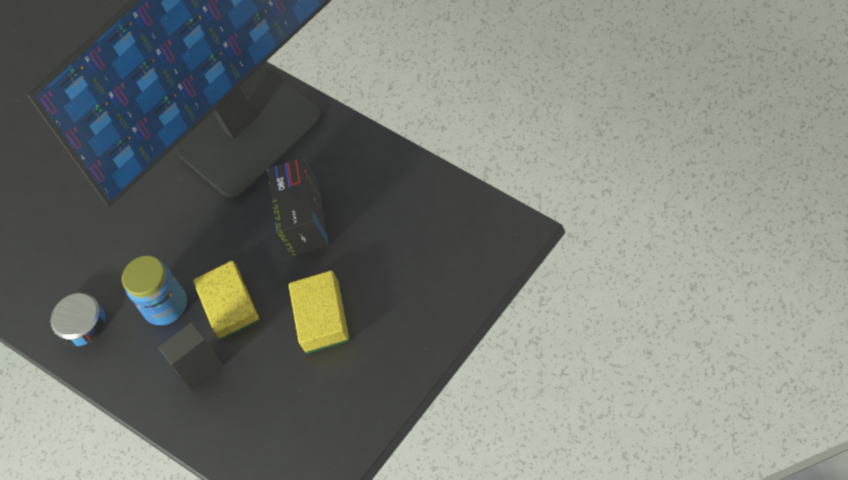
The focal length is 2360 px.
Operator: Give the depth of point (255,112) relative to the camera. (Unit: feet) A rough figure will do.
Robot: 13 feet.
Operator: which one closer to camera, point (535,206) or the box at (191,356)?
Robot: I'd say the box at (191,356).
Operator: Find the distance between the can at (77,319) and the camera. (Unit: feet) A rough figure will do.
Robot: 13 feet, roughly.
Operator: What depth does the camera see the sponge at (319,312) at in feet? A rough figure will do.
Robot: Estimated at 12 feet.
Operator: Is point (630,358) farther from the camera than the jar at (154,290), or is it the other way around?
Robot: Point (630,358) is the farther one.
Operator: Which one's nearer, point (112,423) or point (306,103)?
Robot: The closer one is point (306,103).
